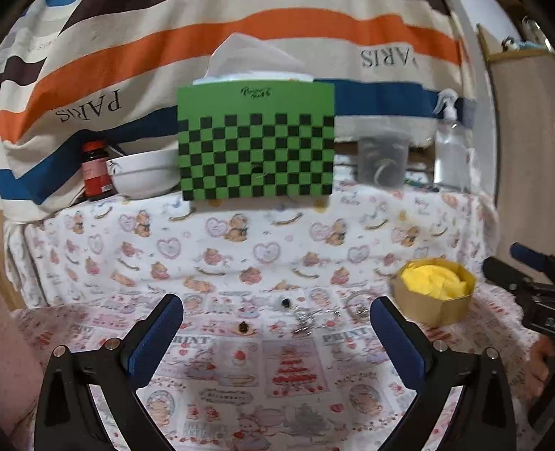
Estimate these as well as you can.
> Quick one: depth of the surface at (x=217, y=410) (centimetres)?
12.7 cm
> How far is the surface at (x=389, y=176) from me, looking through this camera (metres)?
0.297 m
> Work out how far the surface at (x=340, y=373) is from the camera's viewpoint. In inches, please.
6.6 in
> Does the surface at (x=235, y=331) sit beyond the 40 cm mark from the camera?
Nope
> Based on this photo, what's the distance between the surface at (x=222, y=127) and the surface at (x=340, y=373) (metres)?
0.270 m
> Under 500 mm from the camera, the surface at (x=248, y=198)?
Yep
